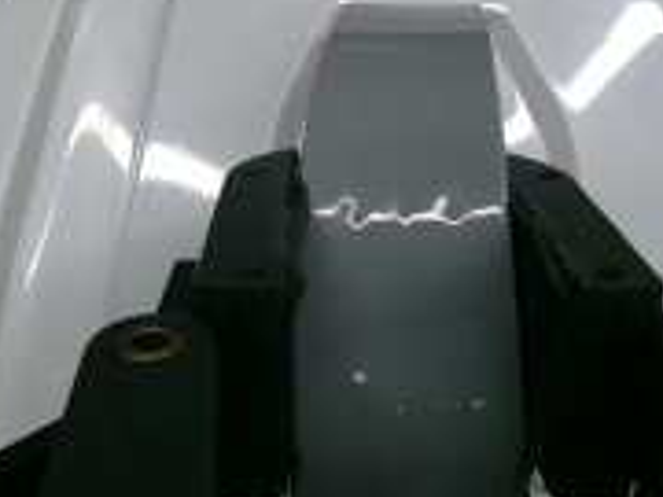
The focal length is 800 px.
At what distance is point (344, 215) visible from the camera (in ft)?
0.306

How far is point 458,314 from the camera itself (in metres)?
0.089

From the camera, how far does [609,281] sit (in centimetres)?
7.9

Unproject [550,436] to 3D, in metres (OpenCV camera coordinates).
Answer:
(0.022, 0.019, 0.082)

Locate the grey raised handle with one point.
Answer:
[410, 292]

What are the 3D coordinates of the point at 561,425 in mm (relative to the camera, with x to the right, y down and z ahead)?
(23, 18, 82)

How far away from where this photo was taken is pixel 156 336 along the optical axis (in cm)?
7.5

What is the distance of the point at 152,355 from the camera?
0.072 m

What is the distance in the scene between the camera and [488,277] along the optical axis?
0.298 feet

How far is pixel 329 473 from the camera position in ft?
0.278

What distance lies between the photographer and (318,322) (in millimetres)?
89
